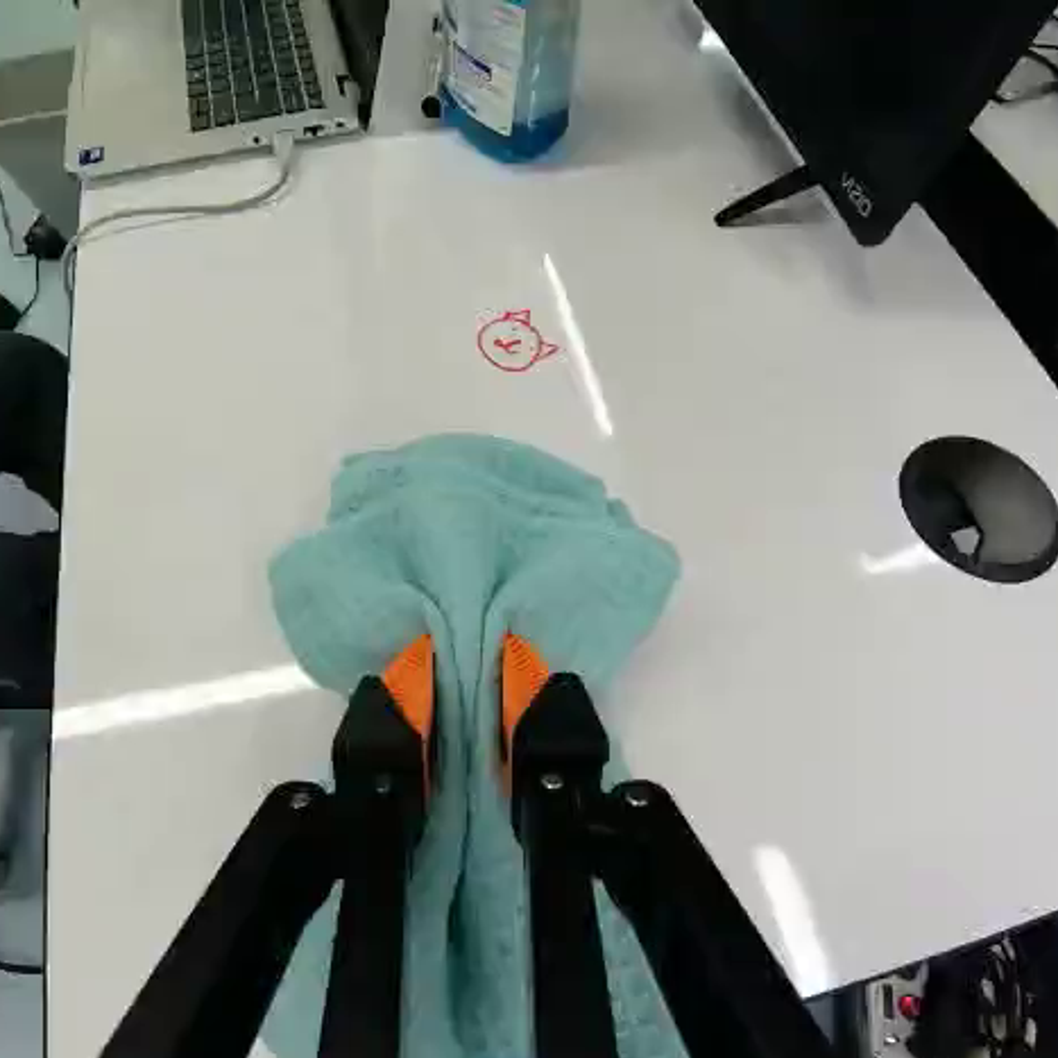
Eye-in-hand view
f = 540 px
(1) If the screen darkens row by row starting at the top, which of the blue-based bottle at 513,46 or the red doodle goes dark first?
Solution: the blue-based bottle
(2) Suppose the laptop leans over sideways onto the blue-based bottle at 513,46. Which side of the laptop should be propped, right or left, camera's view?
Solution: right
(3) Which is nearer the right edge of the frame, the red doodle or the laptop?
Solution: the red doodle
